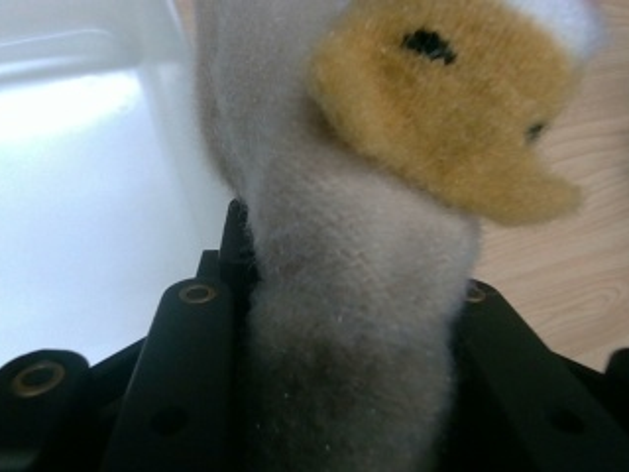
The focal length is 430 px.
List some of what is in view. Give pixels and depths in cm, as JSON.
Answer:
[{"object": "soft toy", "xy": [352, 295], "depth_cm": 6.6}, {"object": "tray", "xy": [8, 197], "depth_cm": 22.6}]

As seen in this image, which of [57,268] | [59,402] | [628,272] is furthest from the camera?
[628,272]

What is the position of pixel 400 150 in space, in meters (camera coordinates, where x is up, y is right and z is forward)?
(0.013, 0.013, 0.066)

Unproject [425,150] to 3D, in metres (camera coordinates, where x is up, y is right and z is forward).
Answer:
(0.013, 0.016, 0.066)

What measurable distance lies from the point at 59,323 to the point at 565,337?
36.4 centimetres

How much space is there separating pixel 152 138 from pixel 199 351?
0.222m

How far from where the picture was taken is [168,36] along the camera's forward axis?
0.261m

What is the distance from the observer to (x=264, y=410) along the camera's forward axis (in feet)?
0.221

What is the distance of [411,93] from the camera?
0.212ft

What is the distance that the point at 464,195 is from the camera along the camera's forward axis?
67 mm

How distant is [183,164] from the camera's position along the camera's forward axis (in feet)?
0.854

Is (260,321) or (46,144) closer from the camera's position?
(260,321)

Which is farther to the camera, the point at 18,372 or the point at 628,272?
the point at 628,272

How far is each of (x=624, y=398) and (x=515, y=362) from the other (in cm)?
1.6

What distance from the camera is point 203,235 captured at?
0.262 m

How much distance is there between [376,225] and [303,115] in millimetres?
21

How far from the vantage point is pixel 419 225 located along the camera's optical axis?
0.067m

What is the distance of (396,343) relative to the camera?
65 millimetres
